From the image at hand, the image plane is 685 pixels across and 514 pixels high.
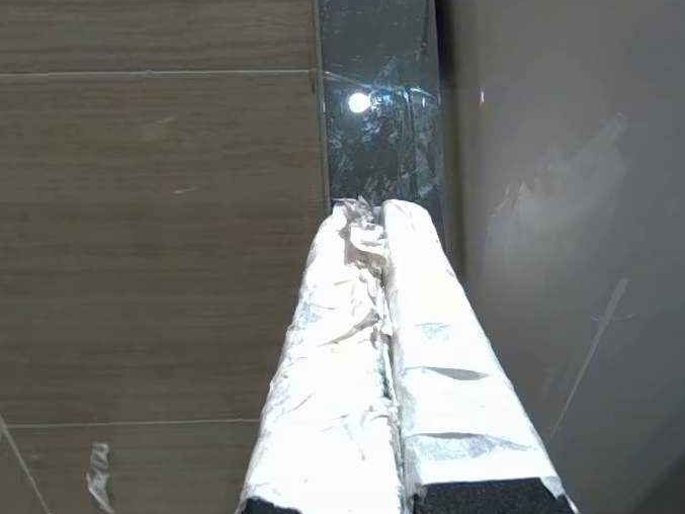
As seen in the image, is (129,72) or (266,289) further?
(266,289)

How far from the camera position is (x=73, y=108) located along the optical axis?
0.358 meters

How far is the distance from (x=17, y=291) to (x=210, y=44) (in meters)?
0.223

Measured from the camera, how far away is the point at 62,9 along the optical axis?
323mm

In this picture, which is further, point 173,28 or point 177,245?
point 177,245

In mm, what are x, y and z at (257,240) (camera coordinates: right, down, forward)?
(-57, -11, 440)

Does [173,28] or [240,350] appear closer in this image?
[173,28]

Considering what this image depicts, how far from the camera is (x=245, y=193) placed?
414 mm

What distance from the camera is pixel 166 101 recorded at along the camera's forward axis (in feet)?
1.197

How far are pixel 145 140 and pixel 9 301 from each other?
164mm

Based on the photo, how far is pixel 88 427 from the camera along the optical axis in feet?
1.790

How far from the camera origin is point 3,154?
36.9 centimetres

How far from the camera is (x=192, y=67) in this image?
355mm

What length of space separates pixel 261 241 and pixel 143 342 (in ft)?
0.424

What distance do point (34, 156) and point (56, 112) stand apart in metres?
0.033

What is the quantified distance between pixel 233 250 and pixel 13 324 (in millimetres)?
170

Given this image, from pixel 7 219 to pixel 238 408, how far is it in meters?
0.251

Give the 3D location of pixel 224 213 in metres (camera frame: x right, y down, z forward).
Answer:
(-0.076, -0.028, 0.421)

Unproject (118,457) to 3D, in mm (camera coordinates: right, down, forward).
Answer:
(-199, 179, 574)

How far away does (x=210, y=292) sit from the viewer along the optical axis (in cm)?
46.4

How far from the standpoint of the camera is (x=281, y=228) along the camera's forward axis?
17.24 inches
